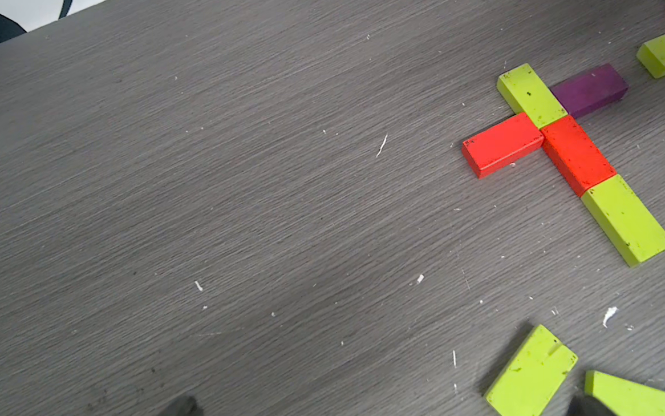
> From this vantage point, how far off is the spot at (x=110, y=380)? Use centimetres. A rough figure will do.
31 centimetres.
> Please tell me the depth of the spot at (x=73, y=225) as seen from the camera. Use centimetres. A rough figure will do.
38 centimetres.
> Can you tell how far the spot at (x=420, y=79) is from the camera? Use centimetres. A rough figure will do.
36 centimetres.
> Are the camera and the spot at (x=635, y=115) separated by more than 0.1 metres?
Yes.
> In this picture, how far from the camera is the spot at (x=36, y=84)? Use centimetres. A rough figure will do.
47 centimetres.
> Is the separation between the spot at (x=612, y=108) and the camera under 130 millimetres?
No.
